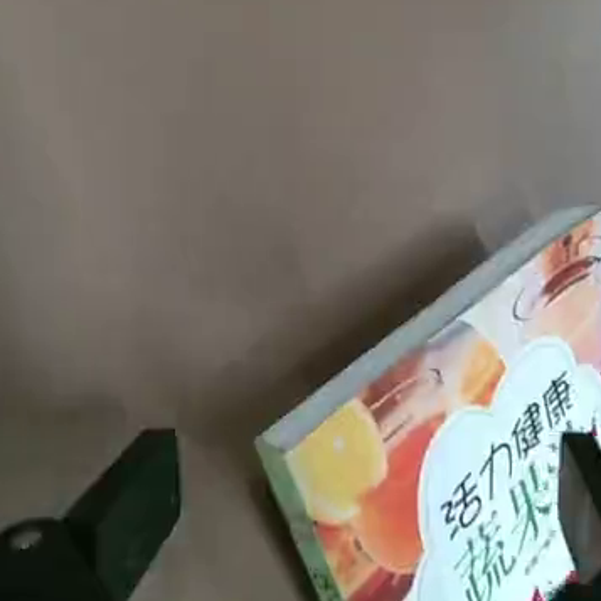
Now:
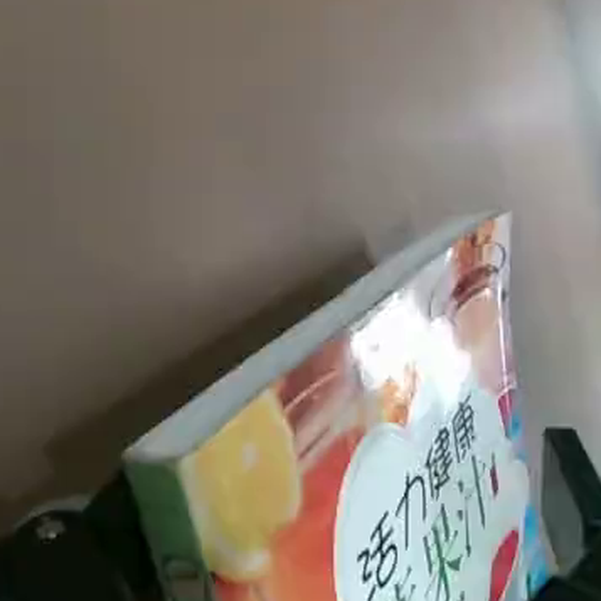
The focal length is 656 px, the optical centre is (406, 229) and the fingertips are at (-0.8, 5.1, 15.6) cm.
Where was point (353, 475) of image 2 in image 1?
[435, 448]
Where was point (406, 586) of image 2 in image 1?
[490, 526]
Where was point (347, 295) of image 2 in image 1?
[432, 309]
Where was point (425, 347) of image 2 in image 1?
[510, 341]
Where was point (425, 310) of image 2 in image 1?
[509, 311]
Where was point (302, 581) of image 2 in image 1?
[387, 524]
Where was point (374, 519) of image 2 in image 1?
[457, 478]
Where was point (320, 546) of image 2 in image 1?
[405, 499]
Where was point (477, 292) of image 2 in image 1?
[574, 283]
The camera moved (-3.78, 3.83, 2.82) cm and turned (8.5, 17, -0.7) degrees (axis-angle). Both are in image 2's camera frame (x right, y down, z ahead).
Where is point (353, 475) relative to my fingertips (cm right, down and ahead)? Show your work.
Match in image 1: (435, 448)
Lens distortion: small
Corrected for the turn = (435, 448) rotated by (-8.5, -17, 0.7) degrees = (228, 572)
Disparity in x = 228 − 353 = -125 px
Pixels from centre = 228 − 406 = -178 px
Depth = (focal length × move right − pixels from centre × move ahead) / disparity = (656 × (-3.78) − (-178) × 2.82) / (-125) = (-2479.68 − (-501.96)) / (-125) = -1977.72 / (-125) = 15.8 cm
Right of the camera = (x − centre x) × depth / focal length = (353 − 406) × 15.8 / 656 = -1.3 cm
Down from the camera = (y − centre y) × depth / focal length = (475 − 229) × 15.8 / 656 = 5.9 cm
From the fingertips = (right, down, depth) − fingertips = (-1.3, 5.9, 15.8) − (-0.8, 5.1, 15.6) = (-0.5, 0.8, 0.2) cm
Would the fingertips close on that exact spot? yes
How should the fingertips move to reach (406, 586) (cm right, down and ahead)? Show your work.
Match in image 1: (490, 526)
Lens distortion: small
Corrected for the turn = (490, 526) rotated by (-8.5, -17, 0.7) degrees = (288, 656)
Disparity in x = 288 − 406 = -118 px
Pixels from centre = 288 − 406 = -118 px
Depth = (focal length × move right − pixels from centre × move ahead) / disparity = (656 × (-3.78) − (-118) × 2.82) / (-118) = (-2479.68 − (-332.76)) / (-118) = -2146.92 / (-118) = 18.2 cm
Right of the camera = (x − centre x) × depth / focal length = (406 − 406) × 18.2 / 656 = 0.0 cm
Down from the camera = (y − centre y) × depth / focal length = (586 − 229) × 18.2 / 656 = 9.9 cm
From the fingertips = (right, down, depth) − fingertips = (0.0, 9.9, 18.2) − (-0.8, 5.1, 15.6) = (0.8, 4.8, 2.6) cm
Would the fingertips close on that exact spot? no
